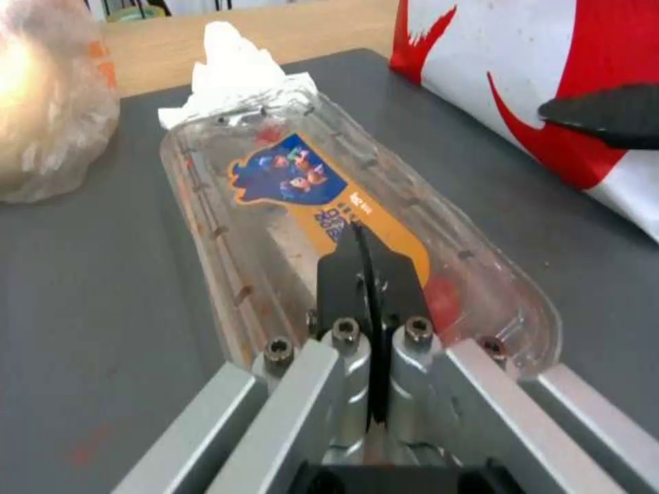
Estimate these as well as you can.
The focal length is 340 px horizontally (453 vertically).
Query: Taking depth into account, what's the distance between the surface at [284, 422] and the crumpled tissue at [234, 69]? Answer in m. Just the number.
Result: 0.282
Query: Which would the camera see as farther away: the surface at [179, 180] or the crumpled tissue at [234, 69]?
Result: crumpled tissue at [234, 69]
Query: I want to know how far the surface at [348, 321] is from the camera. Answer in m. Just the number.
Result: 0.099
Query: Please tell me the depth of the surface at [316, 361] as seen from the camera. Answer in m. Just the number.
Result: 0.083
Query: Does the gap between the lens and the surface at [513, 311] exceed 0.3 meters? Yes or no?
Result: No
